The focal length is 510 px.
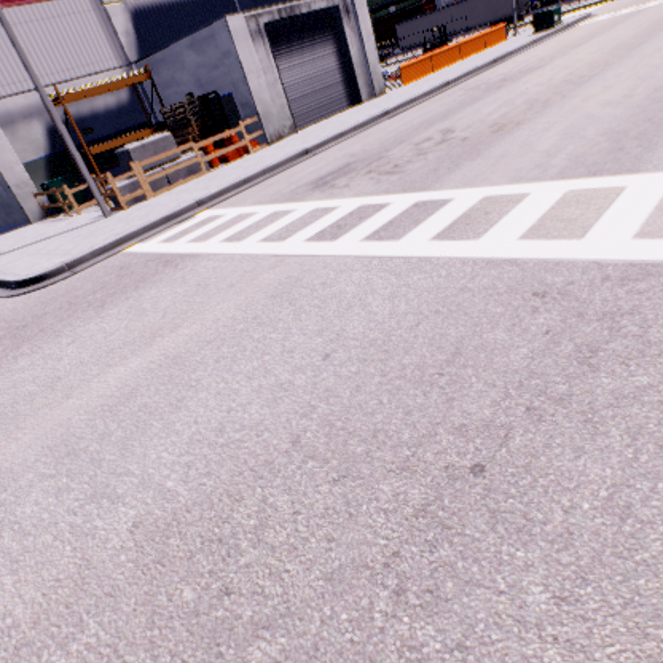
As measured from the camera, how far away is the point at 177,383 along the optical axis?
20.2ft

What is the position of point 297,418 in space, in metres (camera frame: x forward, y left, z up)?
(4.77, 0.32, -0.83)

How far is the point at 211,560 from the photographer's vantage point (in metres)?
3.56

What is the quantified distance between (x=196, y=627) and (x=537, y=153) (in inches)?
399

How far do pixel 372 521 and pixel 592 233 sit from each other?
15.9 ft

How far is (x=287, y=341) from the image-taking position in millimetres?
6245

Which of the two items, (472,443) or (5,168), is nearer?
(472,443)

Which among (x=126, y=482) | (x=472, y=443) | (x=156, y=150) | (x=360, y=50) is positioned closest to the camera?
(x=472, y=443)

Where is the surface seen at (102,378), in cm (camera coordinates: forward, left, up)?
(697, 308, -66)

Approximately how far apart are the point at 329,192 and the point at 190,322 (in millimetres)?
6309

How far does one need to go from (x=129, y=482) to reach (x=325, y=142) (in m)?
17.0

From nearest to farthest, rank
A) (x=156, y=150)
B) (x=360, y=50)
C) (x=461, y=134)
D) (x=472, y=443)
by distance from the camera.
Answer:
(x=472, y=443)
(x=461, y=134)
(x=156, y=150)
(x=360, y=50)

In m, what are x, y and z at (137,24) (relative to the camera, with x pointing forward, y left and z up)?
(26.68, 9.54, 15.08)

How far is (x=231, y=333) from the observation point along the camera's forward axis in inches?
275

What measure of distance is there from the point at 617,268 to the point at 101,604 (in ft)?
18.6

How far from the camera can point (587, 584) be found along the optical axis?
8.54 ft

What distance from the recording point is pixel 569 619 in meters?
2.48

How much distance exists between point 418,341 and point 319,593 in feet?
9.47

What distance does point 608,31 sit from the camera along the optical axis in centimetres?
2540

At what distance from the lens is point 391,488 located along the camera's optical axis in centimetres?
363

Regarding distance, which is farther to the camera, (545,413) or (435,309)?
(435,309)

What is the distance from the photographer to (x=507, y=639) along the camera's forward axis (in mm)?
2482

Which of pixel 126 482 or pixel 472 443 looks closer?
pixel 472 443
